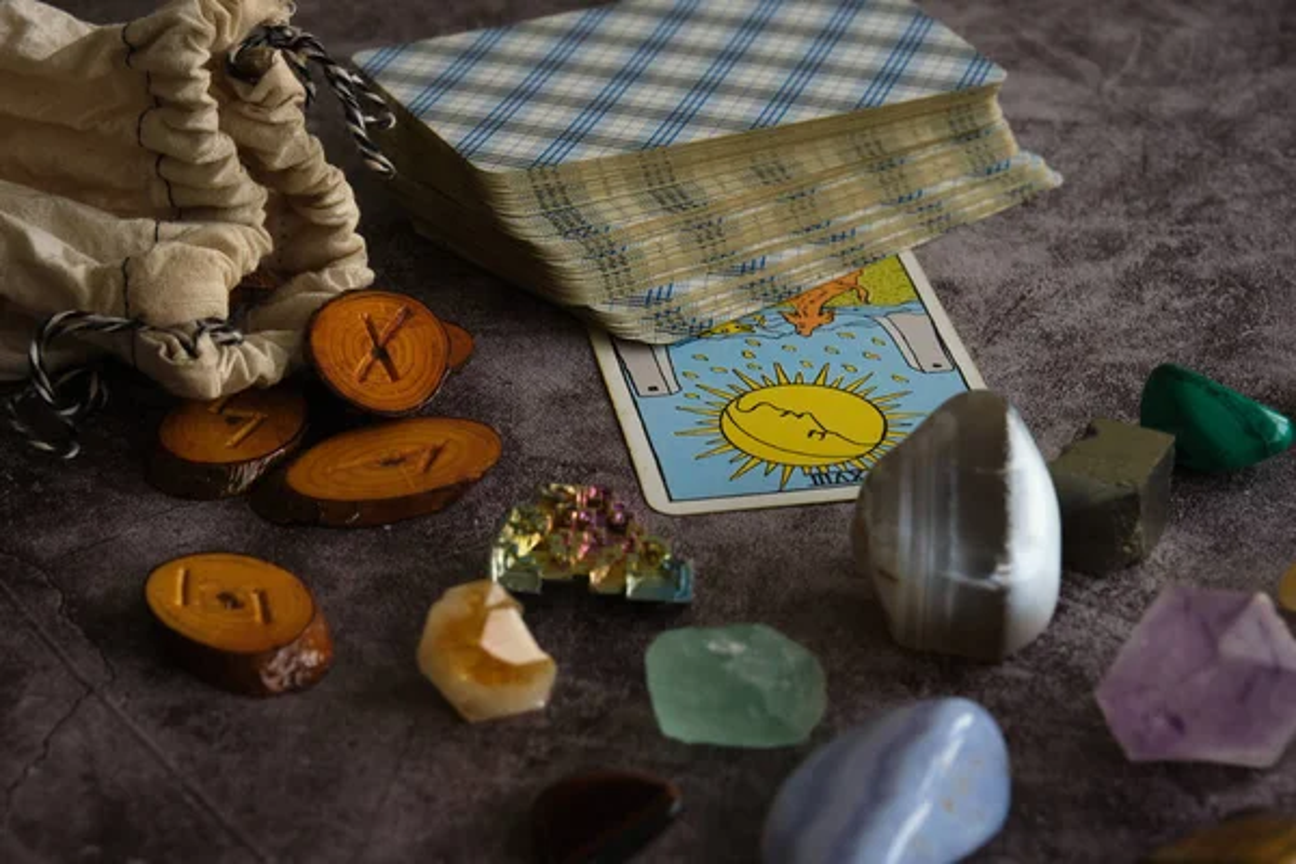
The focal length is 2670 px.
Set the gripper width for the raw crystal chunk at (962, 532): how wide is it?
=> 3.4 centimetres
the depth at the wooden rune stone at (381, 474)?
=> 48.2 centimetres
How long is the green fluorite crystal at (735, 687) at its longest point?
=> 3.0 centimetres
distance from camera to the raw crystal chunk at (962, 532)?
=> 43.9 centimetres
